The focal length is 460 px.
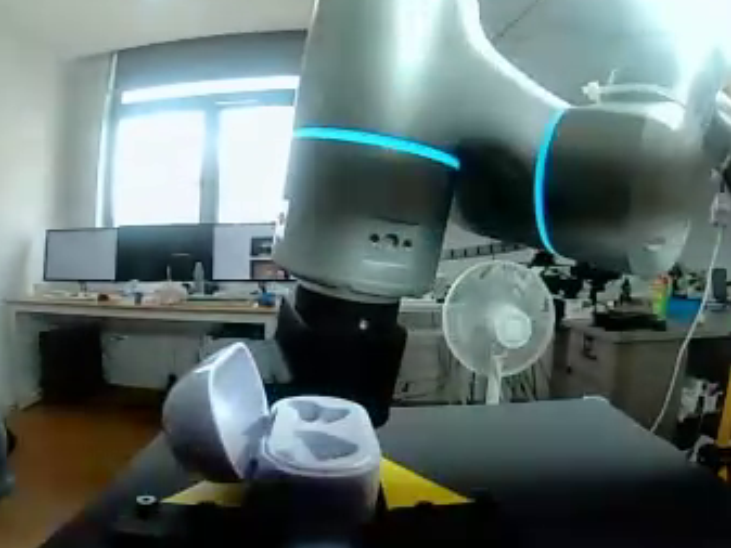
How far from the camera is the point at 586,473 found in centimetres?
44.0

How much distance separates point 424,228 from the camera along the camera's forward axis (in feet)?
0.748

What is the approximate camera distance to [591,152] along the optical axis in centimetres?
19.7

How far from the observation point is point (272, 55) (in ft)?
9.231

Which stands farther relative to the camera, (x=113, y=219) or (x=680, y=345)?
(x=113, y=219)

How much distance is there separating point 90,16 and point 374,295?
3.021 metres

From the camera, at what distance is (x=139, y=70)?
2.791 meters

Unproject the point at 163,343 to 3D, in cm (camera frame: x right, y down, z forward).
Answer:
(-132.5, 45.7, 278.5)

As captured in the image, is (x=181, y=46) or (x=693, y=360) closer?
(x=693, y=360)

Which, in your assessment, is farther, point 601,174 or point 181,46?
point 181,46

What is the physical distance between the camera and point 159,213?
289.2 centimetres

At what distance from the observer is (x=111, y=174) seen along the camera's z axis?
113.07 inches

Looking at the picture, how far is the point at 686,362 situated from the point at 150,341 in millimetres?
3028

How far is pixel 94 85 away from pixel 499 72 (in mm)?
3517

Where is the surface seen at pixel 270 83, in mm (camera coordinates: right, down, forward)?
(-613, -1287, 2830)

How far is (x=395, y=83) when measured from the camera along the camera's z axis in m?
0.204

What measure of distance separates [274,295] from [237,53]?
1.738m

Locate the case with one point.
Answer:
(315, 449)
